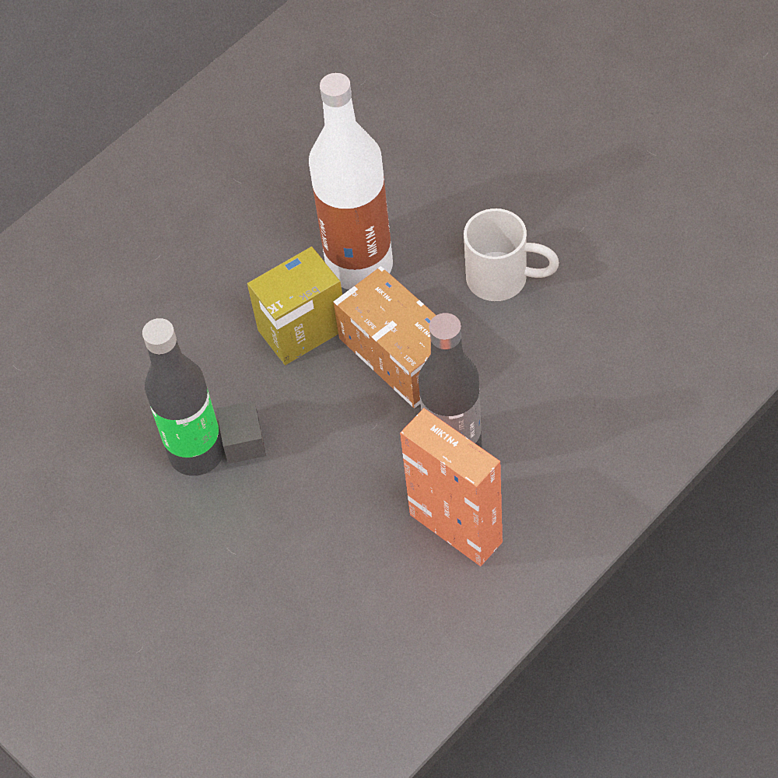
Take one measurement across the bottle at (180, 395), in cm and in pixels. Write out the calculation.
Real size ≈ 5.9 cm
Endpoints: (150, 406), (206, 387)
Size in pixels = sqrt((206 - 150)^2 + (406 - 387)^2) = 59 px
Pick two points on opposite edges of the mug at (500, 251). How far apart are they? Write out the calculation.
Real size ≈ 9.8 cm
Endpoints: (478, 212), (522, 288)
Size in pixels = sqrt((522 - 478)^2 + (288 - 212)^2) = 88 px
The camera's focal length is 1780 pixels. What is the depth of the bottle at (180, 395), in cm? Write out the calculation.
Depth = focal length * real size / size in pixels = 1780 * 5.9 / 59 = 178.0 cm
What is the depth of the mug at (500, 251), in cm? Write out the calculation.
Depth = focal length * real size / size in pixels = 1780 * 9.8 / 88 = 198.2 cm
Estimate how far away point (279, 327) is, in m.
1.887
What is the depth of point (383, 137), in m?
2.109
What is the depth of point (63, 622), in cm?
180.3
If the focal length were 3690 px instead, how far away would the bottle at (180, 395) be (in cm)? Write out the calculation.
Depth = focal length * real size / size in pixels = 3690 * 5.9 / 59 = 369.0 cm
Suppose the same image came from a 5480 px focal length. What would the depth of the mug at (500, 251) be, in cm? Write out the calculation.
Depth = focal length * real size / size in pixels = 5480 * 9.8 / 88 = 610.3 cm
